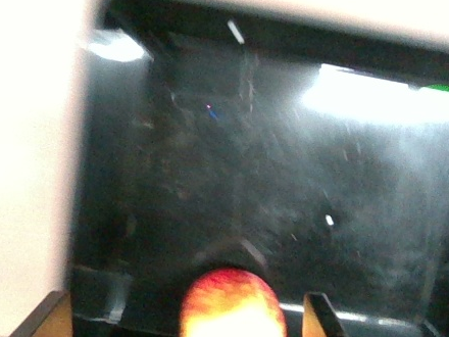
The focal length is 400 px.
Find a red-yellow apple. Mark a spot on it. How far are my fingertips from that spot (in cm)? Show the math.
Where the fingertips would meet: at (187, 314), depth ≈ 16.4 cm
Red-yellow apple: at (229, 333), depth ≈ 22.5 cm
Forward = object depth - fingertip depth = 22.5 - 16.4 = 6.1 cm
Right of the fingertips ≈ 2.0 cm
Down from the fingertips ≈ 3.4 cm
Total distance = √(forward² + right² + down²) = √(6.1² + 2.0² + 3.4²) = 7.3 cm
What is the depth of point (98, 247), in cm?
25.6
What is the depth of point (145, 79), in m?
0.263
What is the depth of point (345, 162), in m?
0.269
